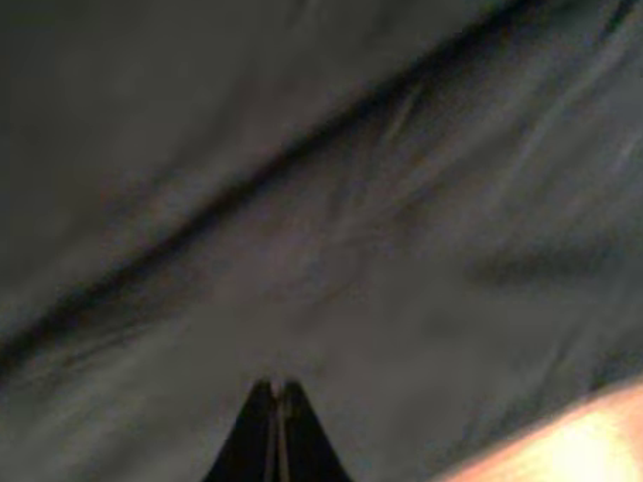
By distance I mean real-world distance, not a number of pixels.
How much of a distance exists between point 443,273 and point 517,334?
0.03 meters

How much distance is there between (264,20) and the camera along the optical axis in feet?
0.34

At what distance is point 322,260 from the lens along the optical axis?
12.6 cm

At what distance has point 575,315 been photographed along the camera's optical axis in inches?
5.53

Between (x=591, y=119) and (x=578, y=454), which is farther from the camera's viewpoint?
(x=578, y=454)

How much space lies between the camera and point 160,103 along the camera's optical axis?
107 mm

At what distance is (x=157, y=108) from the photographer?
0.11 meters

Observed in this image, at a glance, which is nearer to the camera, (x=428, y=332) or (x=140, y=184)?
(x=140, y=184)

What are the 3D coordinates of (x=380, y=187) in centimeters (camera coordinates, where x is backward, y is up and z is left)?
(-12.1, 1.4, -1.5)

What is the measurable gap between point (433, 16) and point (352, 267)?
0.07 metres

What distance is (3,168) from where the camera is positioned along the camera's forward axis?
108 mm

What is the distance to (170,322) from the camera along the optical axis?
127mm

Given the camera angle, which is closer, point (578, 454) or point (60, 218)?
point (60, 218)

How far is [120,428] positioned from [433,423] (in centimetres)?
9.8

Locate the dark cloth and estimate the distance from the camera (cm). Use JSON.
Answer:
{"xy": [252, 200], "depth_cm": 11.8}

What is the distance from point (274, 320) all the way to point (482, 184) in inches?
2.63

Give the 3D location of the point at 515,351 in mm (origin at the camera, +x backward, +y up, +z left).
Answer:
(-142, -33, -58)

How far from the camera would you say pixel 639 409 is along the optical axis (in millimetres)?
155
